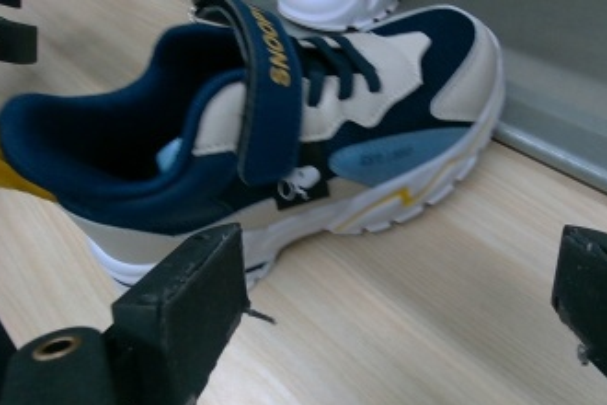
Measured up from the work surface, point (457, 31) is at 6 cm.
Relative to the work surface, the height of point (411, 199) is 2 cm.
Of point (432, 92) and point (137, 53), point (432, 92) is higher.
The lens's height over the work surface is 18 cm.
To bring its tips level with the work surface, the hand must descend 8 cm.
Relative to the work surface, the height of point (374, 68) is 7 cm.
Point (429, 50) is 6 cm above the work surface.
